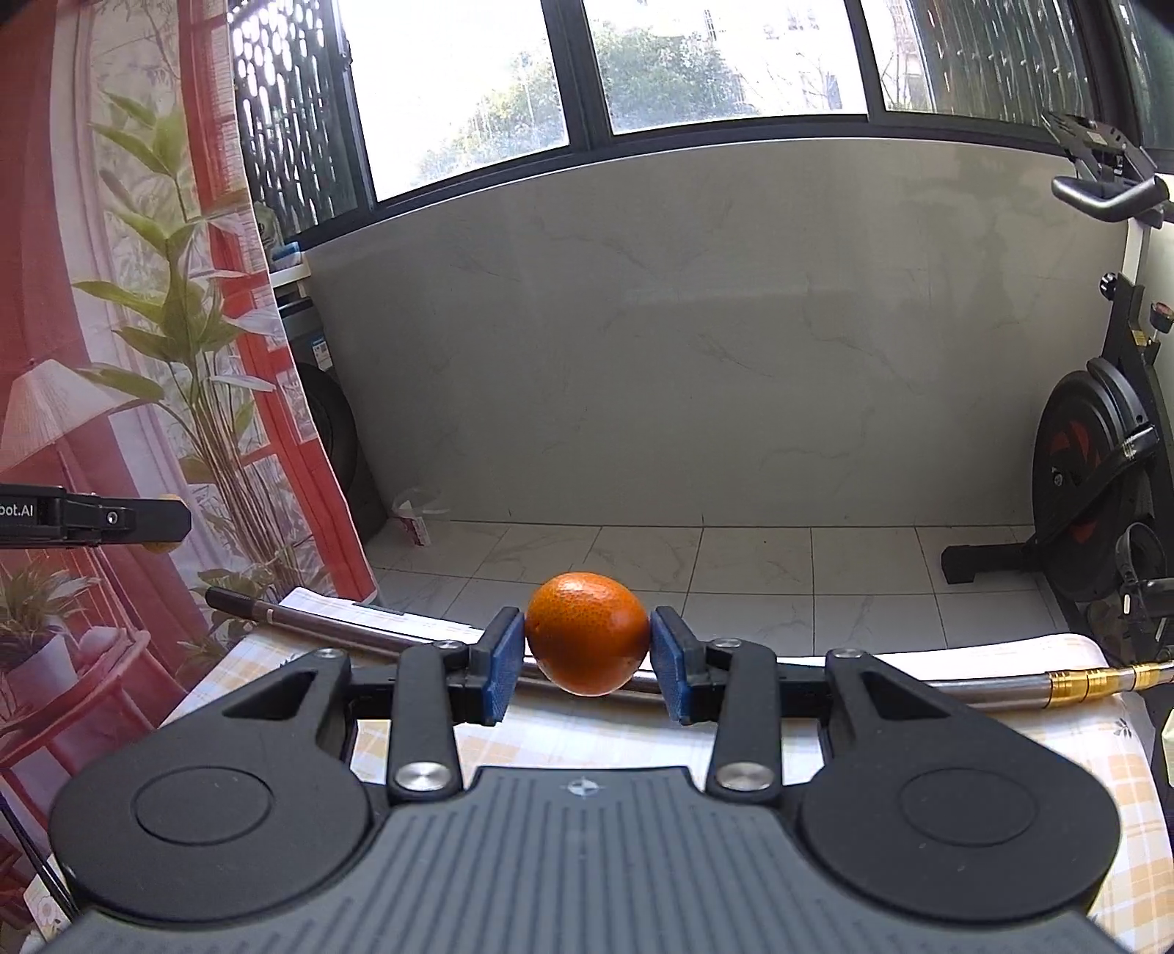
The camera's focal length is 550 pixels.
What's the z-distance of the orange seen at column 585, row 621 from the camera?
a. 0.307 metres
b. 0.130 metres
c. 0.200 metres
b
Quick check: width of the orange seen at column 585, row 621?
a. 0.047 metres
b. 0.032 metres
b
